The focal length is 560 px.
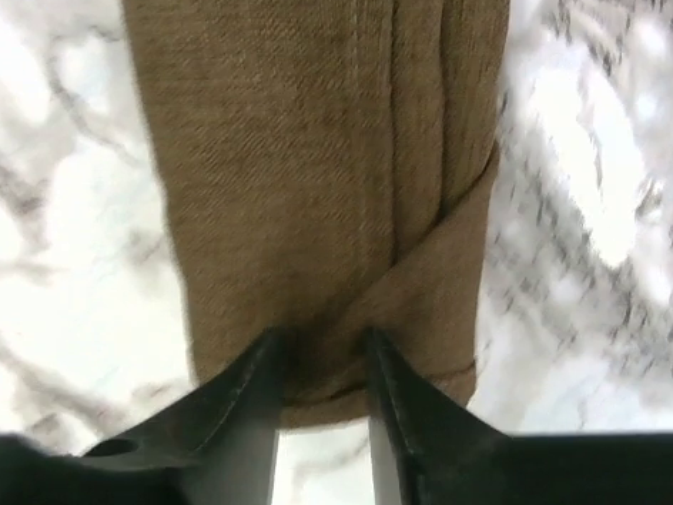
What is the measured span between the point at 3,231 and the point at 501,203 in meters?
0.154

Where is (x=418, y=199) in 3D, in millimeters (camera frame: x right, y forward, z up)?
(21, 140, 13)

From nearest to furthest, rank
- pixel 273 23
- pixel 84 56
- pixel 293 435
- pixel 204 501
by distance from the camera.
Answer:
1. pixel 204 501
2. pixel 273 23
3. pixel 84 56
4. pixel 293 435

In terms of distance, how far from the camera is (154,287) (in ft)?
0.591

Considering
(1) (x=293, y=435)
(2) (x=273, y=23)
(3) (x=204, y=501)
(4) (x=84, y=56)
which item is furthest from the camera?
(1) (x=293, y=435)

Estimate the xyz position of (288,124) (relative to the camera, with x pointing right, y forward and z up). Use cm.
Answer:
(-1.1, 13.5, 3.1)

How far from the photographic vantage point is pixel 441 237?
0.143 metres

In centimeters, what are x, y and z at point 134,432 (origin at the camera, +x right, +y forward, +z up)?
(-3.0, 8.2, -2.7)

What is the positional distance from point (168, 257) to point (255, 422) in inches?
3.39

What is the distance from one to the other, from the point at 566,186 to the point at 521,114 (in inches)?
0.89

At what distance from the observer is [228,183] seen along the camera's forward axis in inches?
5.75

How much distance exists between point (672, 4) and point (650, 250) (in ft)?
0.198

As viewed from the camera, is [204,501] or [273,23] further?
[273,23]

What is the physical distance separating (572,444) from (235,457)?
0.202 feet

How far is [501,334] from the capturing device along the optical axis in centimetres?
16.6

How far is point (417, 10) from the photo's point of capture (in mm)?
123

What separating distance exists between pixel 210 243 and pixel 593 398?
0.125 metres

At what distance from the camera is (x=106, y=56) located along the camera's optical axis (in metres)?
0.150

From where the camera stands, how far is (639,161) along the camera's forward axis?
138mm

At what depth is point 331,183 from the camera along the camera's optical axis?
0.140 m

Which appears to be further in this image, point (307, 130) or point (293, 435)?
point (293, 435)

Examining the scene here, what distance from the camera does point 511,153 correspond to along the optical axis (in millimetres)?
143

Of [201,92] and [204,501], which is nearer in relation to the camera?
[204,501]
